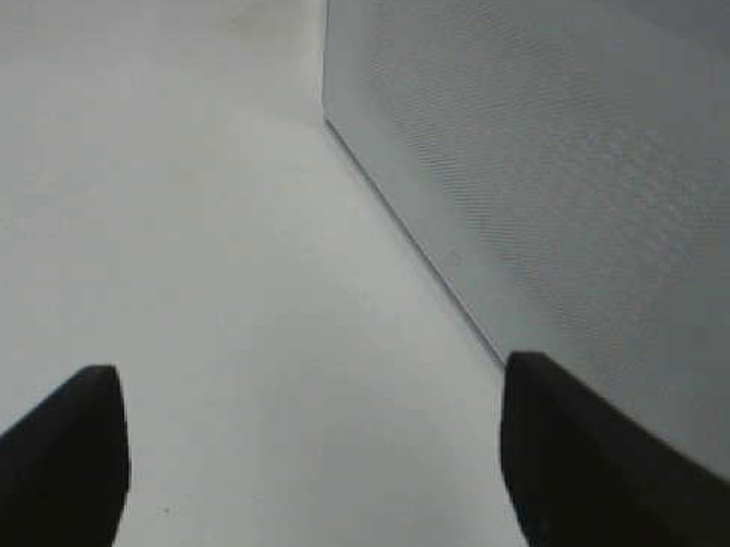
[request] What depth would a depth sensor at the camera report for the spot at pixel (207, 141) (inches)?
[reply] The spot at pixel (207, 141) has a depth from the camera of 20.9 inches.
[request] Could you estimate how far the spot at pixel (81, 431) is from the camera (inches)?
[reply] The distance between the lens and the spot at pixel (81, 431) is 3.9 inches.
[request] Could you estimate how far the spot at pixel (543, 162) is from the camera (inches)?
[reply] The spot at pixel (543, 162) sits 12.9 inches from the camera.
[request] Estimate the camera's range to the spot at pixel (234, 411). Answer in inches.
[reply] From where the picture was taken, the spot at pixel (234, 411) is about 15.7 inches away.
